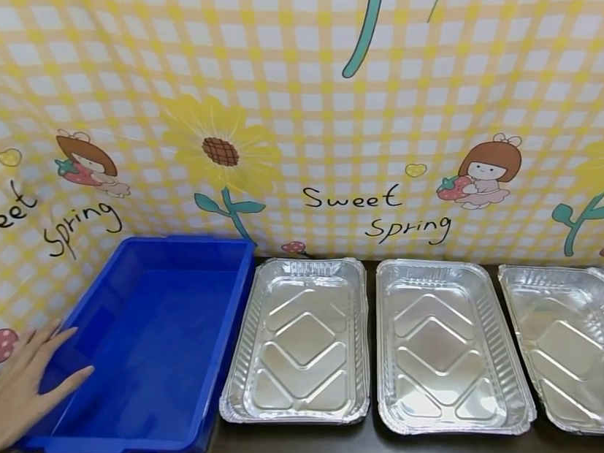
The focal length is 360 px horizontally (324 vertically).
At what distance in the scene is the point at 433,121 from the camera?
17.93 inches

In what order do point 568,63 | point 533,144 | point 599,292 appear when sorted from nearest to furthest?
point 568,63
point 533,144
point 599,292

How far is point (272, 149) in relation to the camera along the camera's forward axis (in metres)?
0.503

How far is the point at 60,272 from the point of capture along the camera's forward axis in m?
0.642

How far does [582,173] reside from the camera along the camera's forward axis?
0.509 metres

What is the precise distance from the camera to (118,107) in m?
0.530

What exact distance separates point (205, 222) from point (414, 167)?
0.400 meters

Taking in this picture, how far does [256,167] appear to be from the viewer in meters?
0.546

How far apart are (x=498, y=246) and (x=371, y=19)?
51.5 cm

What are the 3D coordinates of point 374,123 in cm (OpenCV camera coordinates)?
(9.6, -15.1, 45.9)

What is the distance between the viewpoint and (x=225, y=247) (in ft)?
2.235

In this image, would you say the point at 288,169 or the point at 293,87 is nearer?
the point at 293,87

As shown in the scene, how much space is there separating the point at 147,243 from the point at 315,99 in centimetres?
45.1

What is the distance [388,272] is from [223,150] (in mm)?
378

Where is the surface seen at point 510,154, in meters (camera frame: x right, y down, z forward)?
(0.308, -0.118, 0.496)

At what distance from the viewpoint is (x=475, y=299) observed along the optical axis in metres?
0.642

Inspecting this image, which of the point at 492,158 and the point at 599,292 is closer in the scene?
the point at 492,158

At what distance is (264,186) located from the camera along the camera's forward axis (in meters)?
0.575

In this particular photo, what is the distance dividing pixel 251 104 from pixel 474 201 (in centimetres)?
39.9

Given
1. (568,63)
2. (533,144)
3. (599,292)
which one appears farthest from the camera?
(599,292)

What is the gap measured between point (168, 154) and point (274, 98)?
0.230 metres

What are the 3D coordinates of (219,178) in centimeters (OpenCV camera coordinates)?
(-13.3, -8.7, 59.6)

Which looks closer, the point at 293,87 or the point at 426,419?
the point at 293,87
